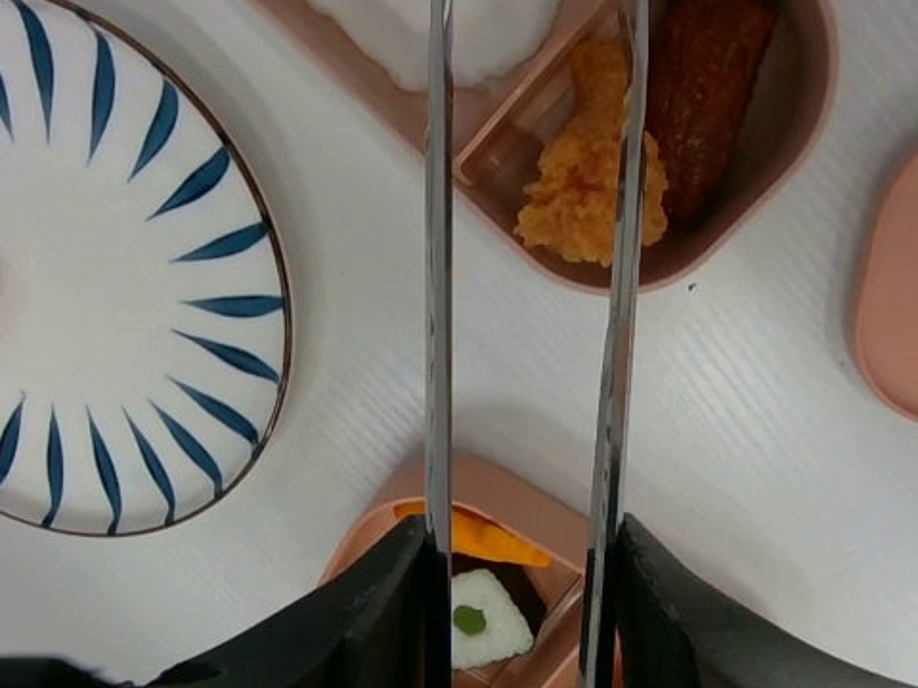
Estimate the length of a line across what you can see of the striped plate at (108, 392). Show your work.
Physical size ≈ 19.8 cm
Opposite edges: (91, 16), (91, 534)
Apparent size = 534 - 16 = 518 px
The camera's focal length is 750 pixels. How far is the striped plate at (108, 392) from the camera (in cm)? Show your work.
Depth = focal length * physical size / apparent size = 750 * 19.8 / 518 = 28.7 cm
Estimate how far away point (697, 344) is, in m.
0.264
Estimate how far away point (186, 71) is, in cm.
25.1
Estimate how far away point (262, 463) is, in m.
0.307
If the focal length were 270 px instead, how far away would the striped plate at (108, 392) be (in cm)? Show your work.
Depth = focal length * physical size / apparent size = 270 * 19.8 / 518 = 10.3 cm
